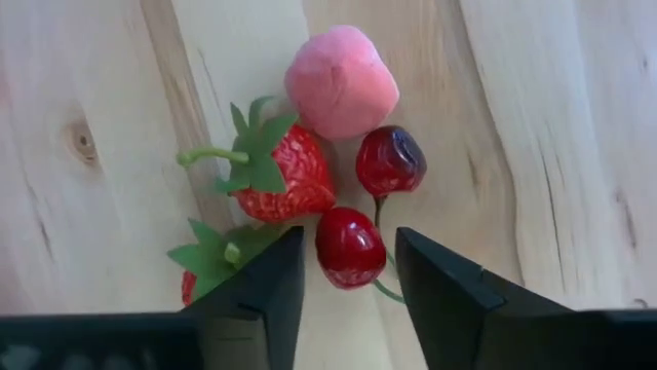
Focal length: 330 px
distance from camera to the strawberry located at (279, 172)	90 millimeters
distance from camera to the surface at (139, 251)	128 millimeters
distance from camera to the surface at (64, 186)	126 millimeters
distance from camera to the surface at (197, 173)	123 millimeters
distance from camera to the surface at (635, 303)	120 millimeters
distance from camera to the surface at (493, 224)	119 millimeters
